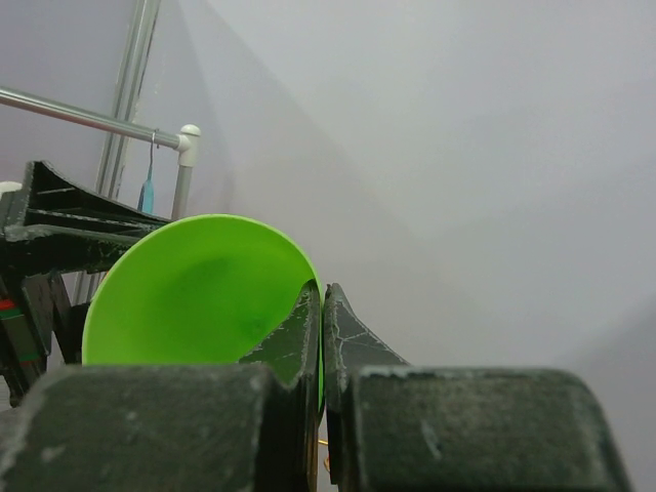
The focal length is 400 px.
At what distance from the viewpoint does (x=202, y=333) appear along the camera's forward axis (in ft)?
0.563

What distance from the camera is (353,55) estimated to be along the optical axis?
2.054 ft

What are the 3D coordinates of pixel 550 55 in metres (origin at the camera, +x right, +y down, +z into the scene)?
(0.294, -0.252, 0.521)

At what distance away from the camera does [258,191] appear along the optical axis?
27.58 inches

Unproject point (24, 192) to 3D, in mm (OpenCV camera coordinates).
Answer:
(-137, -25, 179)

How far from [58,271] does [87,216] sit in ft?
0.161

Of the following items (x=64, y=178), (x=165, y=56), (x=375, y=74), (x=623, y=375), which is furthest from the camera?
(x=165, y=56)

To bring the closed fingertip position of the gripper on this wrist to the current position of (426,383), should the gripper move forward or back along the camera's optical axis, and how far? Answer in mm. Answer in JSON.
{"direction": "back", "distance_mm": 116}

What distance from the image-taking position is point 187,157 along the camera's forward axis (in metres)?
0.616

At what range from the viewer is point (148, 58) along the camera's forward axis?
2.682ft

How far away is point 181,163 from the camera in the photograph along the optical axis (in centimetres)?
61.7

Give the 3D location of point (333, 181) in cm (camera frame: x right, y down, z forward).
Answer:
(0.9, -10.5, 64.1)

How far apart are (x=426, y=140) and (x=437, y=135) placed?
0.016m

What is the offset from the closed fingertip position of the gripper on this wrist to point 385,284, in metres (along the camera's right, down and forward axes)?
(0.090, 0.039, 0.458)

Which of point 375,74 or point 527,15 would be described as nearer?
point 527,15

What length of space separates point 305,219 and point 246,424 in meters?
0.633

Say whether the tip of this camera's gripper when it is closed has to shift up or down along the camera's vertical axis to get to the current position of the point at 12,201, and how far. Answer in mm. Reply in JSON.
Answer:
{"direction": "up", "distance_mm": 37}

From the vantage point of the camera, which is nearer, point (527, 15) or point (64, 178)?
point (64, 178)

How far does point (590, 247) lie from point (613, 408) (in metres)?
0.209

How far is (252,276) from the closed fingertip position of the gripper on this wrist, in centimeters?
3.7

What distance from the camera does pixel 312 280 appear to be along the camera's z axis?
0.140 metres

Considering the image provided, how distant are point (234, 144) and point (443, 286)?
440 millimetres

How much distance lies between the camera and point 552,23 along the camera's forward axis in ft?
1.703

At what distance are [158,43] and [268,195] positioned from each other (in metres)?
0.421

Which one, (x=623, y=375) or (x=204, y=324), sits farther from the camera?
(x=623, y=375)

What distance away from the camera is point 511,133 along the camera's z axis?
539mm

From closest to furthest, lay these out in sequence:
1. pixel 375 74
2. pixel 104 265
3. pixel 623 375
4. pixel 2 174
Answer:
pixel 104 265 < pixel 623 375 < pixel 375 74 < pixel 2 174
